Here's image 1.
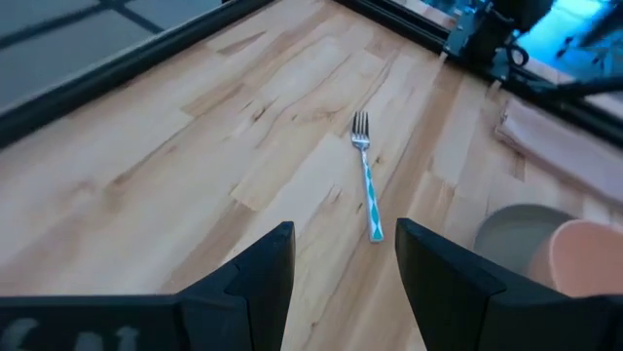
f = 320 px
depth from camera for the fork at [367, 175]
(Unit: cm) Around 37cm.
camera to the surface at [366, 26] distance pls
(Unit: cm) Around 59cm.
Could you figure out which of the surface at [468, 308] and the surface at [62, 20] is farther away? The surface at [62, 20].
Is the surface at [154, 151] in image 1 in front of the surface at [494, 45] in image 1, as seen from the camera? Yep.
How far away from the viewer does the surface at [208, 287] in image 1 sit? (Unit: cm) Around 6cm.
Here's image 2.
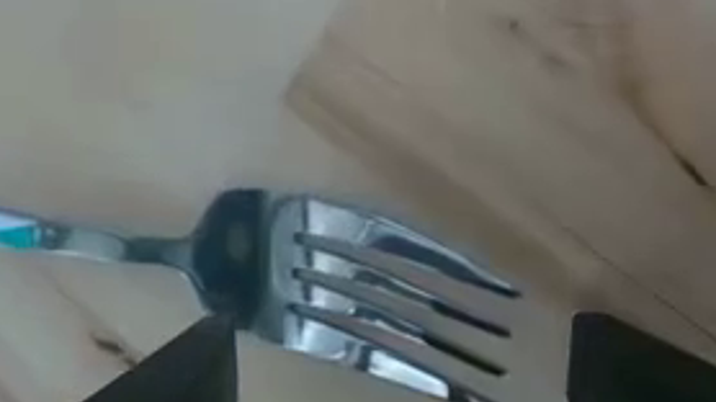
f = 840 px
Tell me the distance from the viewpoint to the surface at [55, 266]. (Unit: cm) Around 14cm.
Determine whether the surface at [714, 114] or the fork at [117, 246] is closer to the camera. The surface at [714, 114].
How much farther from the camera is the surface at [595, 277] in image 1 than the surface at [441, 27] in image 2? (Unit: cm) 20cm.
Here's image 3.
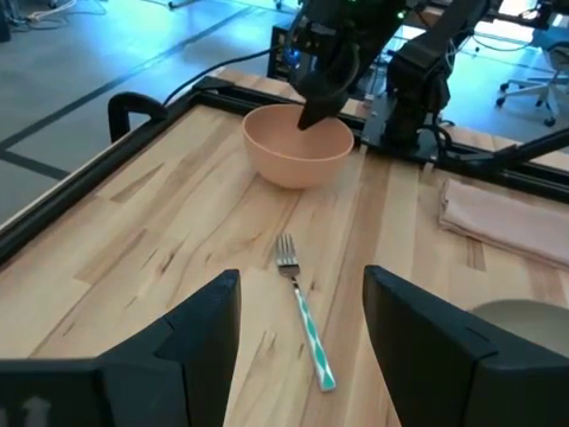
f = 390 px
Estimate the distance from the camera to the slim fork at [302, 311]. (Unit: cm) Around 38cm.
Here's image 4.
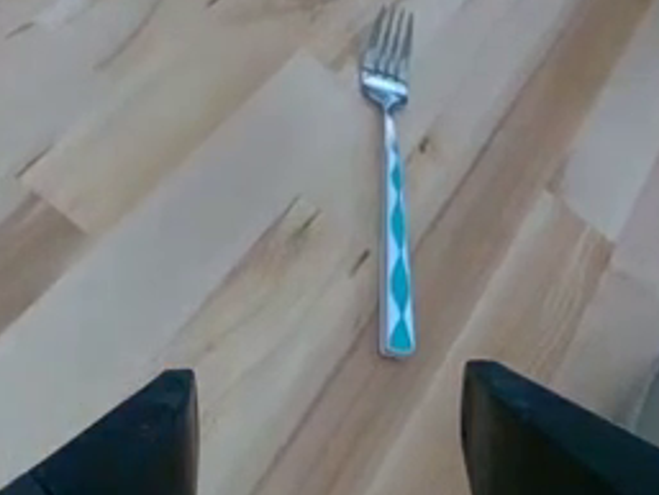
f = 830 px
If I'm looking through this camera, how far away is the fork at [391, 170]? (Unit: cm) Around 37cm.
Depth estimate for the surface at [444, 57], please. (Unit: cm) Around 43cm.
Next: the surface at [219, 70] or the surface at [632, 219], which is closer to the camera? The surface at [219, 70].
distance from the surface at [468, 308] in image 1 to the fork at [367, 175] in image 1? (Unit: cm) Around 31cm.
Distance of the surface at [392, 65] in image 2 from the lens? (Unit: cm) Around 11cm.
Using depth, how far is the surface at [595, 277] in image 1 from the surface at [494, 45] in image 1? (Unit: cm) Around 40cm.
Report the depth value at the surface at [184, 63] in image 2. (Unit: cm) Around 13cm.
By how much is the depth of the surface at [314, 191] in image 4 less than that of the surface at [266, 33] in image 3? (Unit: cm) 348cm.
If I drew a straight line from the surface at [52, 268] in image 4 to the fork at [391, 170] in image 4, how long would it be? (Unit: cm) Around 16cm.
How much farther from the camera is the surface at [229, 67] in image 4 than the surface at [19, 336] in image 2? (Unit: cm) 22cm.
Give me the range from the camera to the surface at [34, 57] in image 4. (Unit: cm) Around 33cm.
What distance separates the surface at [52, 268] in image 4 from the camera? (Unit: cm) Around 29cm.
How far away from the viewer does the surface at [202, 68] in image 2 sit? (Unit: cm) Around 12cm.
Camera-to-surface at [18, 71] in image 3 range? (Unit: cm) Around 252cm.
